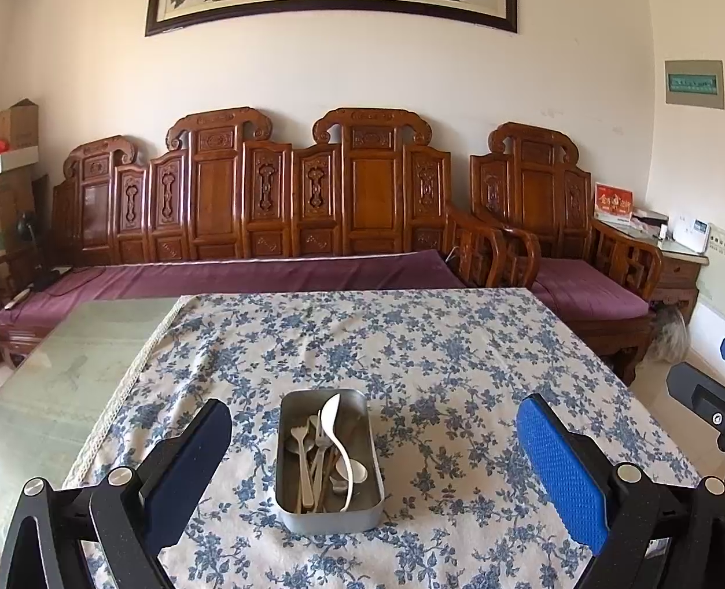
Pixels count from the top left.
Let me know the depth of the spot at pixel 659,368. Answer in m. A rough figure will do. 1.34
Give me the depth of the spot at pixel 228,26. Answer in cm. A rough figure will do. 122
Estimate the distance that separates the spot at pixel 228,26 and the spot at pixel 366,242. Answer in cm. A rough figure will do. 124
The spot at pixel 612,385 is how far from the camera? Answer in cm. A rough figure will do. 57
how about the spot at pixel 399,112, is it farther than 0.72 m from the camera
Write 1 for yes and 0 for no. 1
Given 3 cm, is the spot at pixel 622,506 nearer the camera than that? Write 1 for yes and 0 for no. 0
